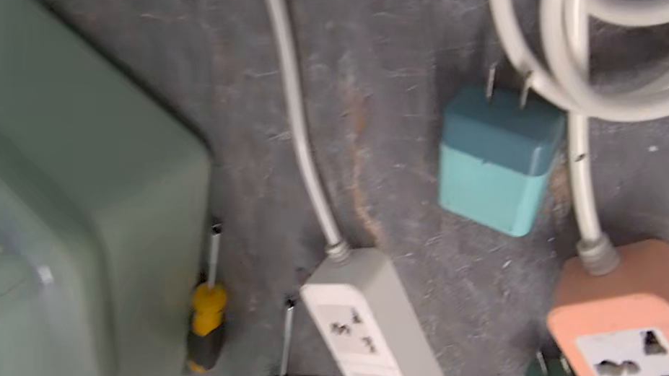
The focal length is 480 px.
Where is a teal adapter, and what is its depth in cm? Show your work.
Position in the image: (499, 141)
Opposite edges: (472, 220), (513, 93)
Apparent size = √((513 - 472)² + (220 - 93)²) = 133 px
Actual size ≈ 5.0 cm
Depth = focal length × actual size / apparent size = 480 × 5.0 / 133 = 18.0 cm
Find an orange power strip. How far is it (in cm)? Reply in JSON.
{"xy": [634, 327], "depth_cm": 18.1}
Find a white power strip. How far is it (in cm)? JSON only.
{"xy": [355, 294], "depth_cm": 26.8}
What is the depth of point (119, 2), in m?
0.300
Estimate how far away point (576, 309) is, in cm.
19.0
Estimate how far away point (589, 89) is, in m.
0.163
